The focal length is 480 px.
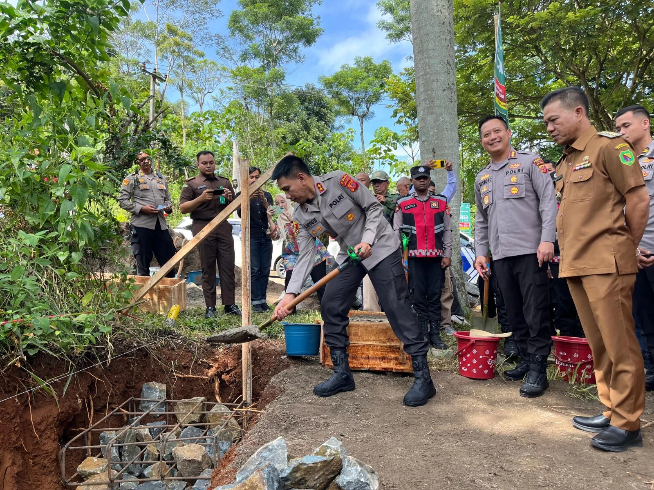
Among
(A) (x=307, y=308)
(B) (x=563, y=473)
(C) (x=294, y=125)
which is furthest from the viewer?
(C) (x=294, y=125)

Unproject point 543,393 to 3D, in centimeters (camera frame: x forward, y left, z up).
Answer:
(358, -160, -110)

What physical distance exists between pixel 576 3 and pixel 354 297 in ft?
28.0

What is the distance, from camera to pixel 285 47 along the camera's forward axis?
2828 cm

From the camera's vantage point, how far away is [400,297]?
3.59m

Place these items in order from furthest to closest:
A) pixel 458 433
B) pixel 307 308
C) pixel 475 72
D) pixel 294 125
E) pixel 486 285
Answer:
1. pixel 294 125
2. pixel 475 72
3. pixel 307 308
4. pixel 486 285
5. pixel 458 433

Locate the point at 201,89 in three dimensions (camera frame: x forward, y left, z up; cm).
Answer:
(2612, 677, 842)

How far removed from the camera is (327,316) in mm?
3760

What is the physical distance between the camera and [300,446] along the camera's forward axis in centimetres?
280

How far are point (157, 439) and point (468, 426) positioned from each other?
7.56ft

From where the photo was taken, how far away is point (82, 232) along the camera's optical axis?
3.63 m

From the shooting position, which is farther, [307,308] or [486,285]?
[307,308]

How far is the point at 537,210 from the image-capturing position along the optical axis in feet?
11.9

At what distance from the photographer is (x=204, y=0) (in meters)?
26.6

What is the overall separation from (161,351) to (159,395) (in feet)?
1.33

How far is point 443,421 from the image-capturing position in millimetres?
3168

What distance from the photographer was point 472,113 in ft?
37.3

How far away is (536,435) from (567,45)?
8948 millimetres

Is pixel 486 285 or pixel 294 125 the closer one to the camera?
pixel 486 285

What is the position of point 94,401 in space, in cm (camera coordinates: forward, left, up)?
(392, 189, -127)

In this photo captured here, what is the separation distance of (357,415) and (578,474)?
142 centimetres

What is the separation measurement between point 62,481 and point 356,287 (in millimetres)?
2568

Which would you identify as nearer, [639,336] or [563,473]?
[563,473]
